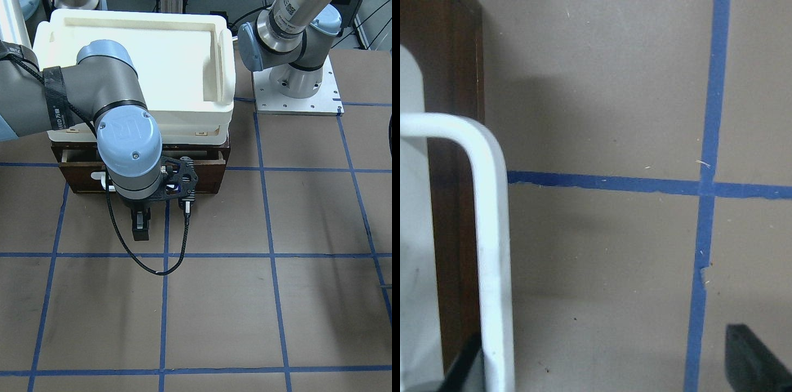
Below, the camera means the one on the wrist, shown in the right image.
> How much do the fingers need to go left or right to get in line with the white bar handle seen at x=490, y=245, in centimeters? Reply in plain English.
Seen from the wrist camera, the white bar handle seen at x=490, y=245 is offset from the fingertips by 4.3 cm to the left.
